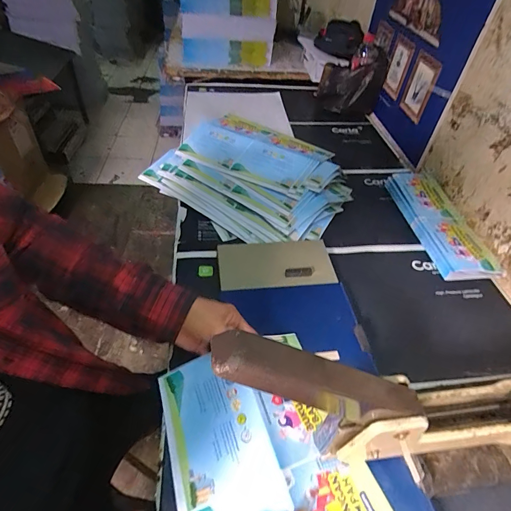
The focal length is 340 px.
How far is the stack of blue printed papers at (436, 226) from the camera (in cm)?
73.4
